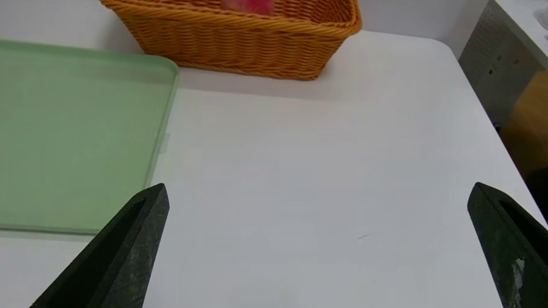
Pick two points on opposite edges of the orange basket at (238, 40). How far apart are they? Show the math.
Actual span ≈ 25.3 cm
Opposite edges: (132, 36), (350, 36)
Span in the image = 350 − 132 = 218 px
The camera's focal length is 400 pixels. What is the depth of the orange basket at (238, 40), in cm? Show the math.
Depth = focal length × actual span / span in the image = 400 × 25.3 / 218 = 46.4 cm
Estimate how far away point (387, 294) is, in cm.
33.0
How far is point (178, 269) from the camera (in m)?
0.320
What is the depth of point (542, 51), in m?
0.660
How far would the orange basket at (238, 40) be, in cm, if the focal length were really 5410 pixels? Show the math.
Depth = focal length × actual span / span in the image = 5410 × 25.3 / 218 = 627.9 cm
